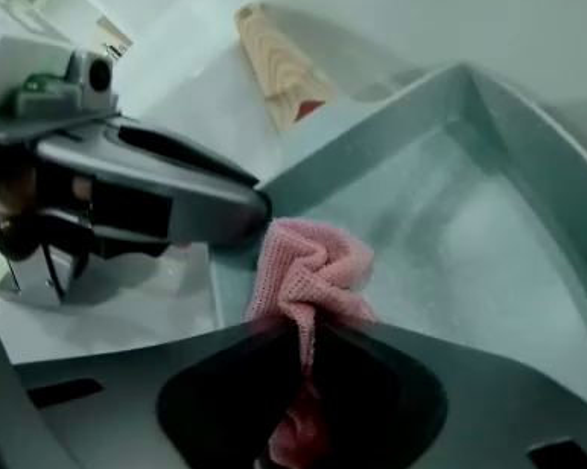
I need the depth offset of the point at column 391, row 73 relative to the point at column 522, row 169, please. 1.6 in
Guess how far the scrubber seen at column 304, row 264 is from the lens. 4.2 in
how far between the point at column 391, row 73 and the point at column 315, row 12 3.0 in
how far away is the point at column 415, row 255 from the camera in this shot 4.1 in
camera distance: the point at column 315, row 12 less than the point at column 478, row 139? no
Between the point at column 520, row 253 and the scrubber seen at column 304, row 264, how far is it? 4.0 in
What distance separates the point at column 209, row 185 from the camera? 3.9 in
